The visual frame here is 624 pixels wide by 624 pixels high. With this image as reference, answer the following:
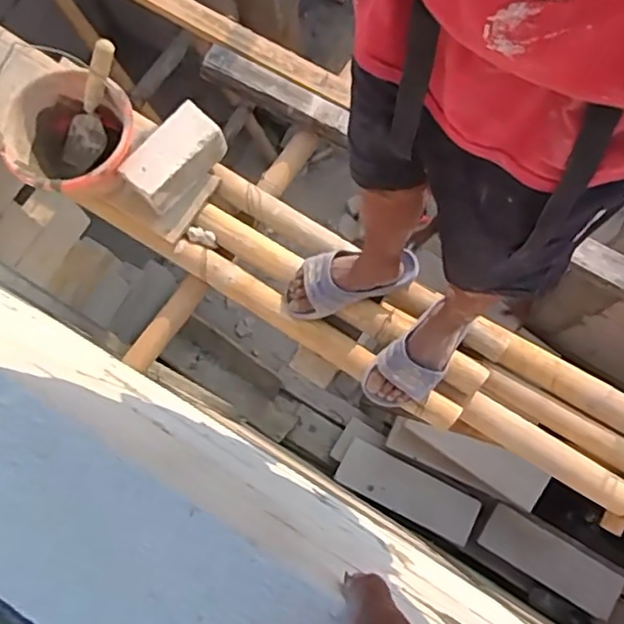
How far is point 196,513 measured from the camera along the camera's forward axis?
0.353 metres

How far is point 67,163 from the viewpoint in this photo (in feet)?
4.234

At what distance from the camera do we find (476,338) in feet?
3.992

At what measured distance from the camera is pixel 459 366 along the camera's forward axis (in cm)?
120.0

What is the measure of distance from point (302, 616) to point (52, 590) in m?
0.137

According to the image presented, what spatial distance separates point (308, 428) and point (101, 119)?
1.750 meters

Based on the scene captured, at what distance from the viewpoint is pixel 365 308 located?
4.108ft

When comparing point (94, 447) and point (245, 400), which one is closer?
point (94, 447)

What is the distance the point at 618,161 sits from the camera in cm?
47.8

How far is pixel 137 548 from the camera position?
35.1 centimetres

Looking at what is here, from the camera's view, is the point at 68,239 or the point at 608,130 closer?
the point at 608,130

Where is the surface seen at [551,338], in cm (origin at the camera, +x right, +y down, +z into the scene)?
(97.3, 10.7, 254.8)

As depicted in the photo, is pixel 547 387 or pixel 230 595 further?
pixel 547 387

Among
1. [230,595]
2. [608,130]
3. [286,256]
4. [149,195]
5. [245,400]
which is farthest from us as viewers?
[245,400]

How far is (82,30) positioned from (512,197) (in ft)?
6.149

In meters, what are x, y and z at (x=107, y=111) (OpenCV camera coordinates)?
(-0.387, -0.379, 1.199)

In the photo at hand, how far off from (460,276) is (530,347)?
504 millimetres

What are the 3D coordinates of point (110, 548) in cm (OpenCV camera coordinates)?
(-11.3, 13.2, 35.1)

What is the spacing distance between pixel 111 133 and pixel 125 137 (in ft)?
0.293

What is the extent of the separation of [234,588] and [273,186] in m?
1.090

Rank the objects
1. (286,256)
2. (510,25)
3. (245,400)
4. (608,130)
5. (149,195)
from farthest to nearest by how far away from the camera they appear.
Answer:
1. (245,400)
2. (286,256)
3. (149,195)
4. (608,130)
5. (510,25)

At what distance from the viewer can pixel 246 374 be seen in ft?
8.986

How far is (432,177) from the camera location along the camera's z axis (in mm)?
707
